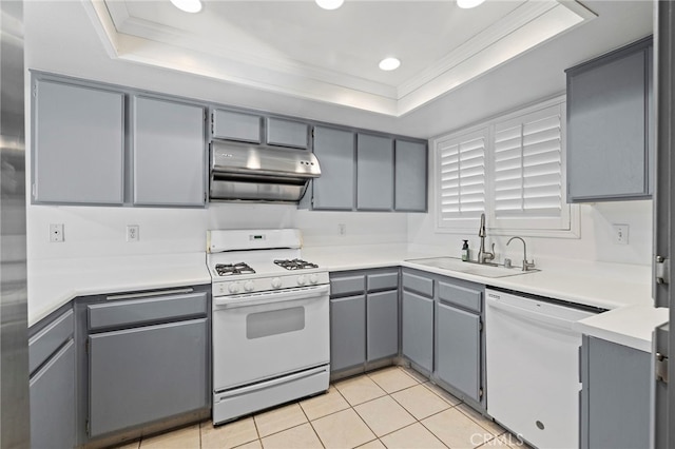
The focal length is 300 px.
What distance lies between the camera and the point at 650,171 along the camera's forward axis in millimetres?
1452

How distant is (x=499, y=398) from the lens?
183cm

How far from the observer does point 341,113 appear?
2.47 m

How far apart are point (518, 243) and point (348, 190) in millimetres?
1474

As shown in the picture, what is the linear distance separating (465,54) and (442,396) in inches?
92.9

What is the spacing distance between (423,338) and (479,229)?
1.08 meters

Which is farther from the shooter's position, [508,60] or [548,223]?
[548,223]

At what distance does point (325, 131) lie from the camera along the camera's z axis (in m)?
2.67

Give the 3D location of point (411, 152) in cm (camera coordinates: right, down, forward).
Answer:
(78, -76, 317)

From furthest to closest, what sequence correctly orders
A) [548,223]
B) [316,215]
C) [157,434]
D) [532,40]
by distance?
1. [316,215]
2. [548,223]
3. [157,434]
4. [532,40]

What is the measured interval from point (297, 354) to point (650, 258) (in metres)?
2.23

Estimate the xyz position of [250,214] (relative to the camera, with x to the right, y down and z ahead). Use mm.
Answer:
(-758, -87, 2631)

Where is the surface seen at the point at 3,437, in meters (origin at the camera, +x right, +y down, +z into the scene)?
(-0.35, 0.22, 0.32)

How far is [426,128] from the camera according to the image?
2.89 m

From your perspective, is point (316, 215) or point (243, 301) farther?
point (316, 215)

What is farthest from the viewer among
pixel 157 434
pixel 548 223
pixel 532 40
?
pixel 548 223

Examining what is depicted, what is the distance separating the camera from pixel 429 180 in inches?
129

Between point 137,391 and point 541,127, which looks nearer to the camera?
point 137,391

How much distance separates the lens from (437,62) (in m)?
2.09

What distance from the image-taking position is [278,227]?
275 cm

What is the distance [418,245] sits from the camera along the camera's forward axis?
336 cm

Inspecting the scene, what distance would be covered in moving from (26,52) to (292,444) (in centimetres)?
264

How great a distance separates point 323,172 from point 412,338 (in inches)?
63.4
